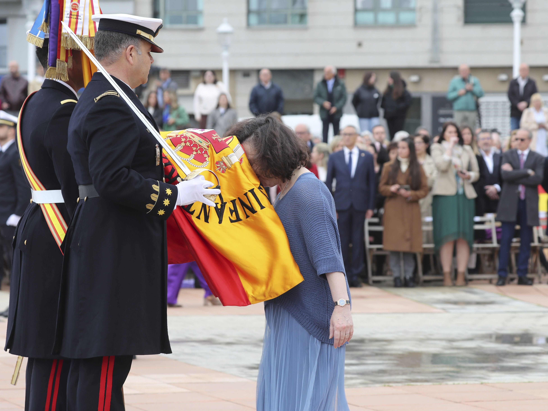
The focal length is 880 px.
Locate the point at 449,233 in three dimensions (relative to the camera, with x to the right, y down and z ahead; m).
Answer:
(2.52, 0.40, 12.61)

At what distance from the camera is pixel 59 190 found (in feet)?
13.1

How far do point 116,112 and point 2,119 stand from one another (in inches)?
273

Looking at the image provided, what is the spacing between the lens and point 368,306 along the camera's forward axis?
10755mm

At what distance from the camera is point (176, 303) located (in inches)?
411

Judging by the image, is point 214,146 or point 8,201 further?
point 8,201

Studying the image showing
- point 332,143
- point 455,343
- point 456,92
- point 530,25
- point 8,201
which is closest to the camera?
point 455,343

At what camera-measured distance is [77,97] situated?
4.25 m

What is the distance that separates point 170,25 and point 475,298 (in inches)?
755

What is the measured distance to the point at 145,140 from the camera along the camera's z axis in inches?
141

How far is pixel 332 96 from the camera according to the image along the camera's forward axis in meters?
17.8

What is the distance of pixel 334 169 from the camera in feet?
41.2

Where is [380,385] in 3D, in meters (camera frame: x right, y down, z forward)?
(0.75, 1.26, 6.15)

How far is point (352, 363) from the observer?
7081mm

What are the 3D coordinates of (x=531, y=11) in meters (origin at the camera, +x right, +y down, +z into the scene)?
(8.00, -6.03, 27.26)

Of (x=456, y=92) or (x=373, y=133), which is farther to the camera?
(x=456, y=92)

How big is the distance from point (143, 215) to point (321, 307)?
0.89 meters

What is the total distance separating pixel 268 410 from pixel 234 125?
1297 millimetres

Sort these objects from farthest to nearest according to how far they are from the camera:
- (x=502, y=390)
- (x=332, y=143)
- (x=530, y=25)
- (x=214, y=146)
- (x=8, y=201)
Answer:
(x=530, y=25) > (x=332, y=143) > (x=8, y=201) > (x=502, y=390) > (x=214, y=146)

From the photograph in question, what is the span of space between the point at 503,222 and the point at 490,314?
2.84 m

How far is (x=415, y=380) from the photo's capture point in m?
6.33

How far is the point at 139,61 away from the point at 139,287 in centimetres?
95

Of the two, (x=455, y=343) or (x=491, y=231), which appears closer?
(x=455, y=343)
